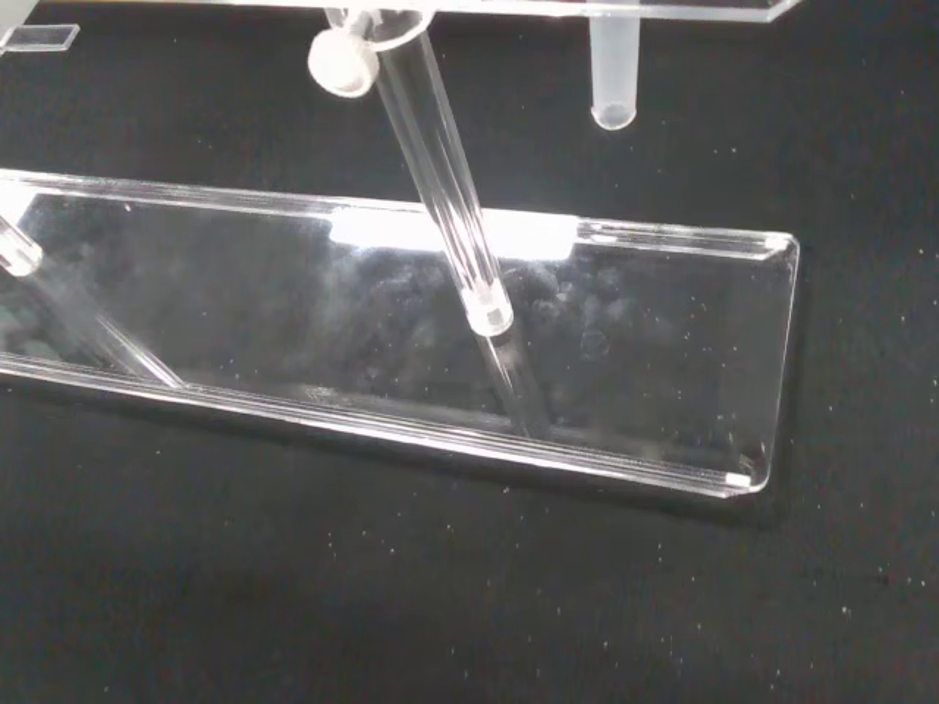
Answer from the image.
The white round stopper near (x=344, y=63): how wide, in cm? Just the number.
1.4
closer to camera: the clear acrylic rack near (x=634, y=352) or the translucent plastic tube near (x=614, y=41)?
translucent plastic tube
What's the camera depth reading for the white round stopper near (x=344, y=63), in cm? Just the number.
18.5
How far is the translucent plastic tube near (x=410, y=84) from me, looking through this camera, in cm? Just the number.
21.5
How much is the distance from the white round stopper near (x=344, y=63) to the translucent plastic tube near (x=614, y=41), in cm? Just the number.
5.7
